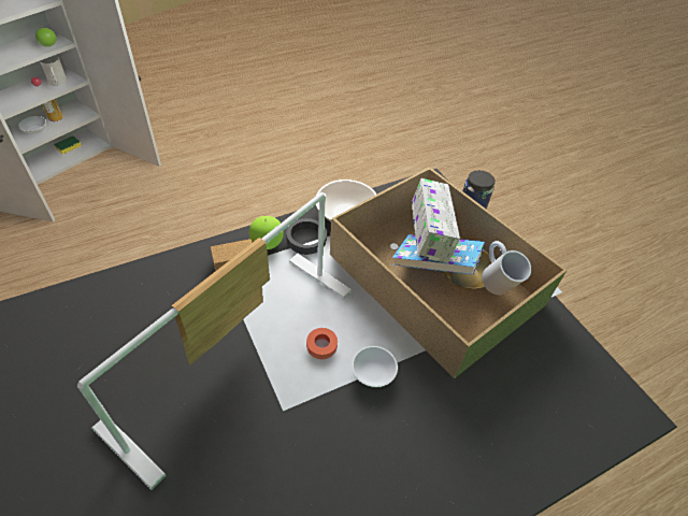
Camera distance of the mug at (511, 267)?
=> 1122 millimeters
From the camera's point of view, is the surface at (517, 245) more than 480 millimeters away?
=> yes
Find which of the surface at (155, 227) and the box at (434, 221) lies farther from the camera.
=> the surface at (155, 227)
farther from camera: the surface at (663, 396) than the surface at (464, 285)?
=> yes
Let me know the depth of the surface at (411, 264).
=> 1122 millimeters
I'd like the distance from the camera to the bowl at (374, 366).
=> 1026 millimeters
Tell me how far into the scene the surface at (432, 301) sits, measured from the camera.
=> 1139 millimeters
